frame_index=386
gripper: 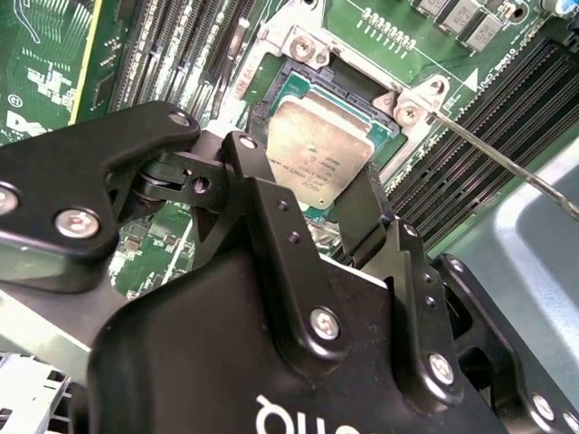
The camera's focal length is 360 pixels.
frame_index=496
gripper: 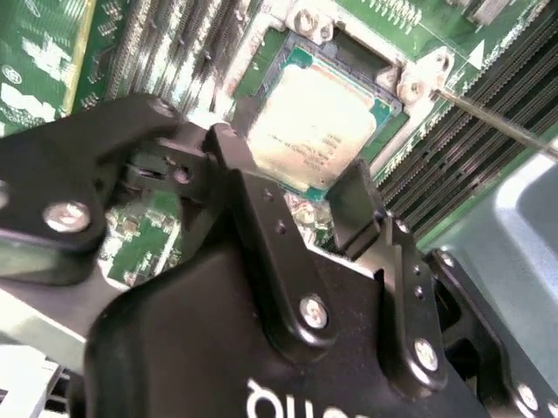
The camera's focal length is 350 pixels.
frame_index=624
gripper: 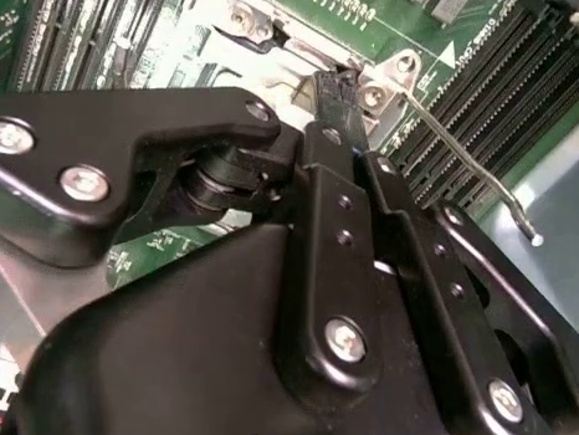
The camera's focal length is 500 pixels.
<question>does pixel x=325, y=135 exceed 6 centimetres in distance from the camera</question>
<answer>Yes</answer>
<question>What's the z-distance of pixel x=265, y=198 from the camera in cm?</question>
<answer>Close to 12.2 centimetres.</answer>
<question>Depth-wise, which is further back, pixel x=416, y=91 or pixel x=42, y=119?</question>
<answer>Pixel x=416, y=91 is more distant.</answer>
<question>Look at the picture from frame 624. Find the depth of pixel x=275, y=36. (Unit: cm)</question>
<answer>That's 14.3 centimetres.</answer>
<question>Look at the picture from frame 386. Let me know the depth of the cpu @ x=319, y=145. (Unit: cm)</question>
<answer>It's roughly 13.9 centimetres from the lens.</answer>
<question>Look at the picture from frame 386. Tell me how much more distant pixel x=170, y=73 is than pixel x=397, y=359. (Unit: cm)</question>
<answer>About 5.3 centimetres.</answer>
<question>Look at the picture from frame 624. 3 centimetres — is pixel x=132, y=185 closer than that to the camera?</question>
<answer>No</answer>
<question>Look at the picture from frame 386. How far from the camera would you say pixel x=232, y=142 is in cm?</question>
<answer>That's 11.2 centimetres.</answer>
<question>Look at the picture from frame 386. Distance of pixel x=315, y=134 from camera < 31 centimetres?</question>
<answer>Yes</answer>
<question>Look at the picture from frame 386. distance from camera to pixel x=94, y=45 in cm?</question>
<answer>Roughly 9.8 centimetres.</answer>
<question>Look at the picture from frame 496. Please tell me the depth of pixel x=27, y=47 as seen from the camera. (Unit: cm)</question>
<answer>Looks like 12.7 centimetres.</answer>
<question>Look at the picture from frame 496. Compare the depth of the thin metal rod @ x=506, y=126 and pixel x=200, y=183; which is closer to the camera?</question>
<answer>Pixel x=200, y=183 is closest.</answer>
